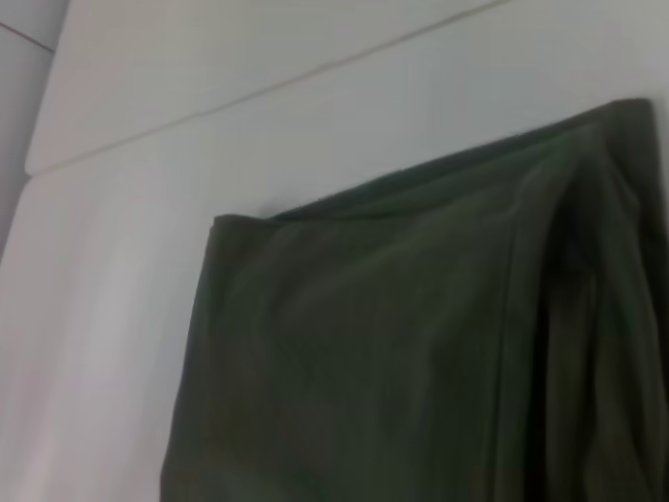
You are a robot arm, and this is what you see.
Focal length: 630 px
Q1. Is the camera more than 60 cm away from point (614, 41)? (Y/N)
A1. N.

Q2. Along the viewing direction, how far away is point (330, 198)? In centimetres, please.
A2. 38.4 cm.

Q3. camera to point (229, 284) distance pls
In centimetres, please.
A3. 41.6 cm.

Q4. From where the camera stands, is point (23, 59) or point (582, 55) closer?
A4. Point (582, 55).

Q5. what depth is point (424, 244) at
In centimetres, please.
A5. 32.0 cm.

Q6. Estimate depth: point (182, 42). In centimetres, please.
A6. 58.1 cm.

